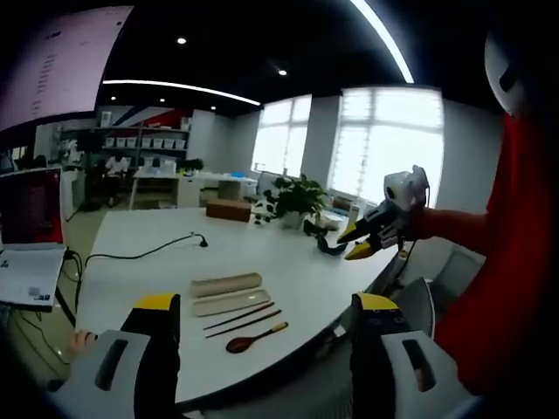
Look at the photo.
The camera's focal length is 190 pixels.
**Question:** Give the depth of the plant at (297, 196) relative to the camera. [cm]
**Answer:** 120 centimetres

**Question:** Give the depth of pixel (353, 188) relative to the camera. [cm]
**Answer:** 275 centimetres

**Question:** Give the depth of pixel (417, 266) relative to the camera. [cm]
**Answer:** 159 centimetres

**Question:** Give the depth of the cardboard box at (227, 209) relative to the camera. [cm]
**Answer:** 119 centimetres

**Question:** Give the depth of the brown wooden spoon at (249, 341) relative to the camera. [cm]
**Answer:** 35 centimetres

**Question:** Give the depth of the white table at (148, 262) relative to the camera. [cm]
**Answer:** 56 centimetres

